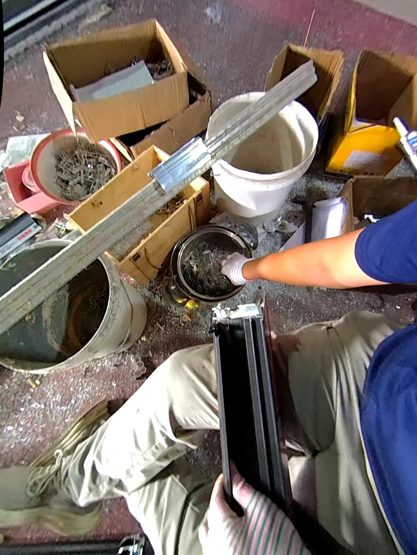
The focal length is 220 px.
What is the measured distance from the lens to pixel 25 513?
48.2 cm

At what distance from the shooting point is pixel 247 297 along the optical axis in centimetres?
78.9

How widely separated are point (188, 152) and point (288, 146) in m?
0.41

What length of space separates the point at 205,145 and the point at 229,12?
5.126 feet

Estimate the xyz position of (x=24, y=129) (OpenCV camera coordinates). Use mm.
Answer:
(-947, -764, 1129)

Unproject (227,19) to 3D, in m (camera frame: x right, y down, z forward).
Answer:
(0.116, -1.560, 1.327)

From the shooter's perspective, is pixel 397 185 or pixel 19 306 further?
pixel 397 185

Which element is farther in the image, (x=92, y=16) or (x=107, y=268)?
(x=92, y=16)

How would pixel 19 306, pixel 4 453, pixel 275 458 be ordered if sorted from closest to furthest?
pixel 275 458, pixel 19 306, pixel 4 453

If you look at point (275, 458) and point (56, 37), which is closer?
point (275, 458)

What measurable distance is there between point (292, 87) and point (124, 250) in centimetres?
74.7

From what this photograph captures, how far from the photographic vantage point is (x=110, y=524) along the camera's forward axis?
62.4cm

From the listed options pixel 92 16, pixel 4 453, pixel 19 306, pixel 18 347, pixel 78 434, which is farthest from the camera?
pixel 92 16

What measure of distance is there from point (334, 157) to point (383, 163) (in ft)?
0.55

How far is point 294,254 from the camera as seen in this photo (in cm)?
45.4

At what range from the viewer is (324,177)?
0.92m

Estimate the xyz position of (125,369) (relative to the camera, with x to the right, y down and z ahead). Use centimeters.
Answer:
(-27.6, 31.0, 73.5)

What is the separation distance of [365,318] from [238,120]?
0.54 meters

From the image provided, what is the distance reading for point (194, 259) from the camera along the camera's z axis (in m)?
0.79

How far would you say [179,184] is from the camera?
52.4cm

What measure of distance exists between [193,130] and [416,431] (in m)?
1.00

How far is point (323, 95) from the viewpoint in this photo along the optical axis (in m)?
0.90

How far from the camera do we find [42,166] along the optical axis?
2.674ft
